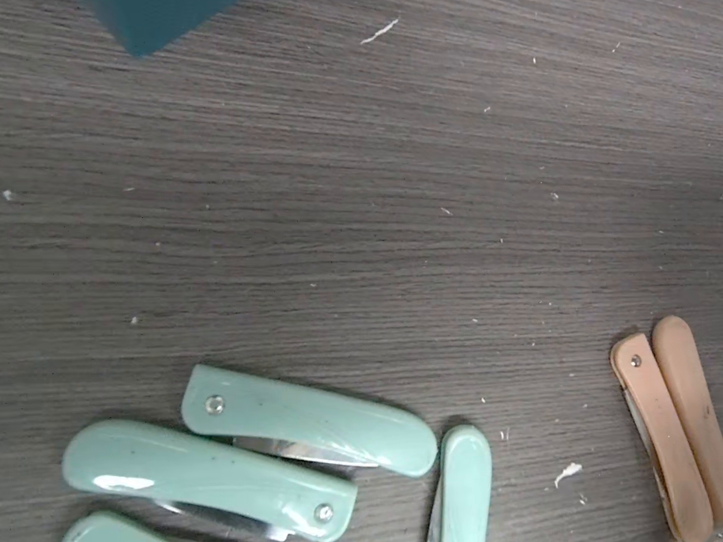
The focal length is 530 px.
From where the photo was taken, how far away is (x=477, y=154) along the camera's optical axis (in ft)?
0.844

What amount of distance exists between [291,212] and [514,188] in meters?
0.110

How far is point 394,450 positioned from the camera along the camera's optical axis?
0.695 ft

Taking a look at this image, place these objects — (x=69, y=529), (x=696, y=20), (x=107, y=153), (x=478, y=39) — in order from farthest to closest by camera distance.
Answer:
(x=696, y=20) > (x=478, y=39) > (x=107, y=153) > (x=69, y=529)

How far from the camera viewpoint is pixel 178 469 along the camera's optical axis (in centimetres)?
19.6

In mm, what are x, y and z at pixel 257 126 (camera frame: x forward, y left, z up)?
(237, 41, 57)

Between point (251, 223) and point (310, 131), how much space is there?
1.86 inches

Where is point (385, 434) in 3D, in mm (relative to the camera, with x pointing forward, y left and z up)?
(213, -11, -61)

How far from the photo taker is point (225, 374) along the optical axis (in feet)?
0.680

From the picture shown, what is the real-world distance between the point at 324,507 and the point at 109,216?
0.426 ft

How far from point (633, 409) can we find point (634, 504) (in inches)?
1.68

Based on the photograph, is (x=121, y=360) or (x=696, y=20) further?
(x=696, y=20)

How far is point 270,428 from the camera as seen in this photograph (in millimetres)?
206

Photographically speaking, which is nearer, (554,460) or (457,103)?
(554,460)

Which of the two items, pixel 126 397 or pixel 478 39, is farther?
pixel 478 39

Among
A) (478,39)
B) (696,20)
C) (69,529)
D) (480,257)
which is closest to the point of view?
(69,529)

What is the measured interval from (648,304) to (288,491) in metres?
0.198

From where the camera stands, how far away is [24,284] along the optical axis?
0.683 feet

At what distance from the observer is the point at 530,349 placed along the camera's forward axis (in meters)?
0.242

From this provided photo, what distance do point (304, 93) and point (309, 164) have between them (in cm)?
3.1

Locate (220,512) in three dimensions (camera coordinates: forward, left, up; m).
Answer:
(0.201, 0.048, -0.081)

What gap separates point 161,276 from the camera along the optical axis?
0.218m

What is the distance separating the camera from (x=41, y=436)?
0.655ft
